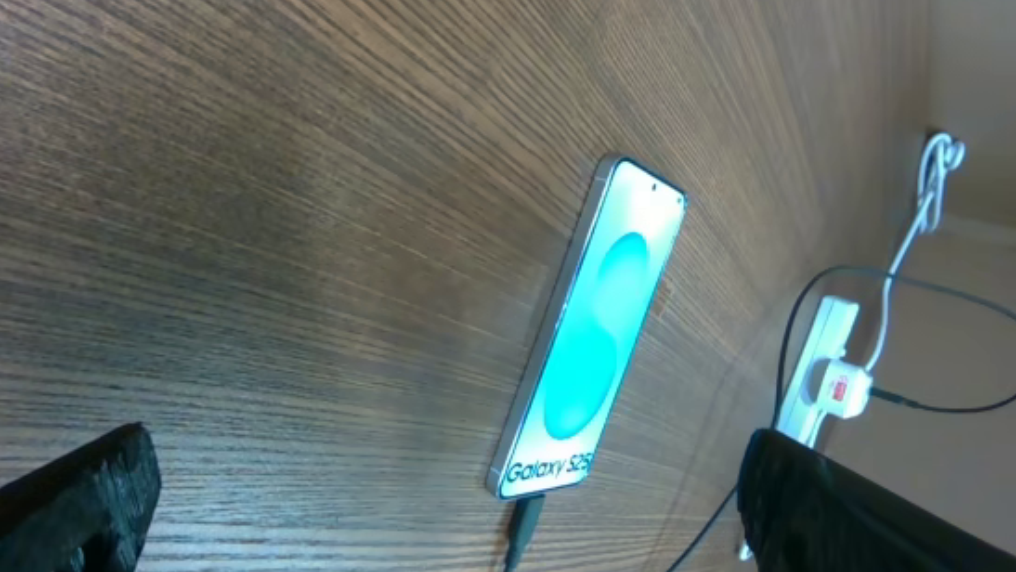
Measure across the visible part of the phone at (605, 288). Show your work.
Real size ≈ 14.4 cm
Edges: (531, 493), (648, 172)
Size in pixels = √((648 − 531)² + (493 − 172)²) = 342 px
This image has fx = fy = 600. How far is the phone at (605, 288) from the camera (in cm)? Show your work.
Distance from the camera = focal length × real size ÷ size in pixels = 600 × 14.4 ÷ 342 = 25.3 cm
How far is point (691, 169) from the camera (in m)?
0.294
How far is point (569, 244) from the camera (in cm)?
23.5
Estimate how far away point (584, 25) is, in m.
0.205
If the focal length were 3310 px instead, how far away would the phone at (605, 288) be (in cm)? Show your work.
Distance from the camera = focal length × real size ÷ size in pixels = 3310 × 14.4 ÷ 342 = 139.4 cm
